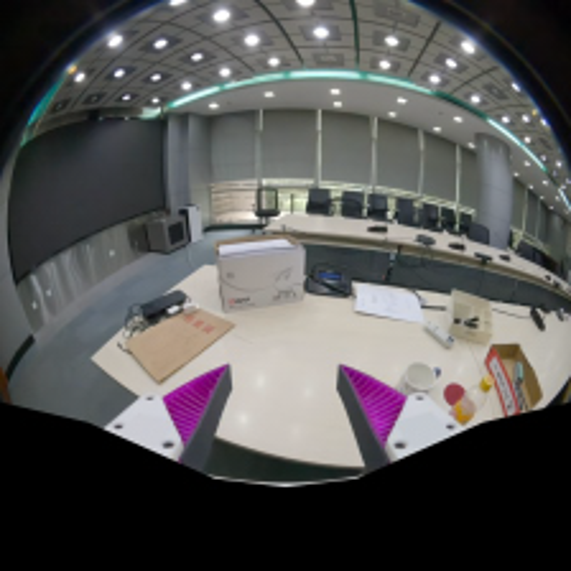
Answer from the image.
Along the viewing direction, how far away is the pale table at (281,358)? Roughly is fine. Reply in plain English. I'd say 0.6 m.
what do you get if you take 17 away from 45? taking 17 away from 45 leaves 28.
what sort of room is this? a conference room
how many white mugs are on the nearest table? just one
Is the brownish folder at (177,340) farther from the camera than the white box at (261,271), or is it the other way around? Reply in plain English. That's the white box.
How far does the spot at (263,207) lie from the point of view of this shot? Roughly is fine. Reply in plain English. 5.1 m from the camera.
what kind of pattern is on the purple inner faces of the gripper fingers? ridged lines
